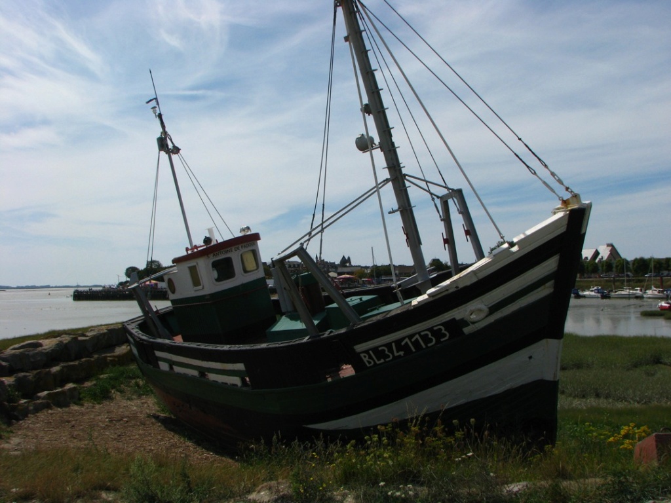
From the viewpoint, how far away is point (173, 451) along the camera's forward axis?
9.61 m

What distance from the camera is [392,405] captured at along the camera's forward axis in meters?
7.08

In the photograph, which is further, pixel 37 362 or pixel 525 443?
pixel 37 362

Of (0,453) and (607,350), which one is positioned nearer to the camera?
(0,453)

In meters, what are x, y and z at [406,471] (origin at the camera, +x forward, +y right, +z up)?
(5.07, 0.67, -2.07)

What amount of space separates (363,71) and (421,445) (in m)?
5.59

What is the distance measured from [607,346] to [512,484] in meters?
21.3

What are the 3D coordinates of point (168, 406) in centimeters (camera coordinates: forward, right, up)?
(1198, -370, -344)

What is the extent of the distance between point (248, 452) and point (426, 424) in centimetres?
294

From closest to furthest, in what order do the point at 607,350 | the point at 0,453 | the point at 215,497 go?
1. the point at 215,497
2. the point at 0,453
3. the point at 607,350

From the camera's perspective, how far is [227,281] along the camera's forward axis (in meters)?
11.0

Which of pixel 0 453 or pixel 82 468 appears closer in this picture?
pixel 82 468

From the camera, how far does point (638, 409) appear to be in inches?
473

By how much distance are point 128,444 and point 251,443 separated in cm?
280

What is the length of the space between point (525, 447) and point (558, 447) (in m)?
0.40

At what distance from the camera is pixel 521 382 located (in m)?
6.84

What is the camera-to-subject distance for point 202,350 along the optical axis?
360 inches

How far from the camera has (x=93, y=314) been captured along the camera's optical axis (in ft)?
163

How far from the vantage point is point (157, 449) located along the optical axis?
9.65 meters

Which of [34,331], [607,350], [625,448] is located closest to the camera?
[625,448]

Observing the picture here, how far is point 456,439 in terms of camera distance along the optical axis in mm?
6621

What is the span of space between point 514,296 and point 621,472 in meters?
2.61

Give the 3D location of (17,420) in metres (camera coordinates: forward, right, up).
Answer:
(10.59, -6.24, -3.32)
